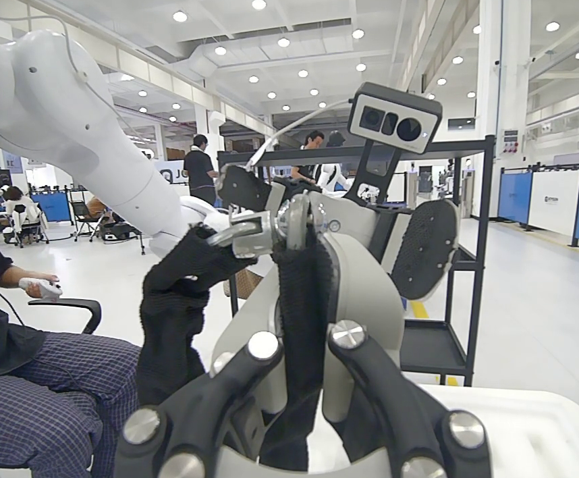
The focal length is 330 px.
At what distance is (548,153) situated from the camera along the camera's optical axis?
5.469 meters

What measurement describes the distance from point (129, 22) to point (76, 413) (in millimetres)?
6543

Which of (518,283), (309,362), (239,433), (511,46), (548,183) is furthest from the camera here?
(548,183)

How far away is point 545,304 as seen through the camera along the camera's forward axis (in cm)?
223.6

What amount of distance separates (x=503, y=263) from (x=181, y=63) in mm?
6649

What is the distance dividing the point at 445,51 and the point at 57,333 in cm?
690.6

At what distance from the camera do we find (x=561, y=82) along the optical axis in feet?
17.480

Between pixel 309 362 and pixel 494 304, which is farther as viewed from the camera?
pixel 494 304

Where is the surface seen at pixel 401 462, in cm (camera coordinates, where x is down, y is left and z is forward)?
(4.3, -2.1, 5.7)

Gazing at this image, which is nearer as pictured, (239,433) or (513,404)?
(239,433)

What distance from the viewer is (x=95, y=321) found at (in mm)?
957

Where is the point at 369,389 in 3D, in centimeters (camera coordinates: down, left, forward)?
(3.6, -1.8, 7.4)

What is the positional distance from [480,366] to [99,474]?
5.300 feet

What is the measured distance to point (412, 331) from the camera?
113.9cm

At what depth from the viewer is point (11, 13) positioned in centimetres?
419.8

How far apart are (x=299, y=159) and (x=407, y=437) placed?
919 mm

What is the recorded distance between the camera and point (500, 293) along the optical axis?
8.010 feet

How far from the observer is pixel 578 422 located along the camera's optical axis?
0.412 metres

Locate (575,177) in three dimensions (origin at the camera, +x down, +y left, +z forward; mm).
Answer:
(-792, -3603, 3782)

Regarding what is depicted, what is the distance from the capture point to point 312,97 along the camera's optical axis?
715.5 centimetres

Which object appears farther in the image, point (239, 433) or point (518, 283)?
point (518, 283)

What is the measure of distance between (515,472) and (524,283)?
2901 mm

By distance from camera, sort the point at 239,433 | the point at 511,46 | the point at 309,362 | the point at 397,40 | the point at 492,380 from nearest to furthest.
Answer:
the point at 239,433, the point at 309,362, the point at 492,380, the point at 511,46, the point at 397,40
